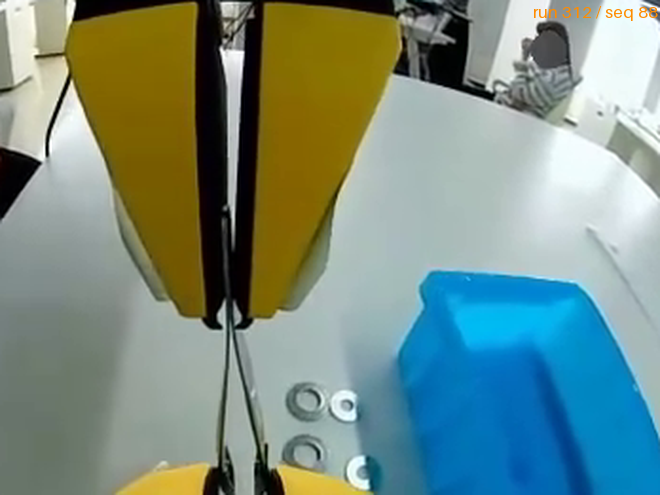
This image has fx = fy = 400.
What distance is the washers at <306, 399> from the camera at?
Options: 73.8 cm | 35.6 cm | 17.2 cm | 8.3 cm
17.2 cm
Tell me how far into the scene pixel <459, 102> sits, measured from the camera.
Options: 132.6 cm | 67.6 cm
67.6 cm
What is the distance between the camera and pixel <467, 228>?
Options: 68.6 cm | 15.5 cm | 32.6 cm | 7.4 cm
32.6 cm
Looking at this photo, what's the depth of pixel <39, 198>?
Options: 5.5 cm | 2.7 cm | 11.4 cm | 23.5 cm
23.5 cm
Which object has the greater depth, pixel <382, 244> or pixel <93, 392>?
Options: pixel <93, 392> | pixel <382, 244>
pixel <382, 244>
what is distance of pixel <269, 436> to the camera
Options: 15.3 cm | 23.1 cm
15.3 cm
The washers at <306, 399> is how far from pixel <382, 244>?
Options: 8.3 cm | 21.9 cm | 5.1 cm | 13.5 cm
13.5 cm
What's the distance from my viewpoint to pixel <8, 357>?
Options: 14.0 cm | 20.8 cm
14.0 cm
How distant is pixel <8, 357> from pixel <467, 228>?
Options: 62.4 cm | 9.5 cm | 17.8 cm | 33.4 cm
33.4 cm
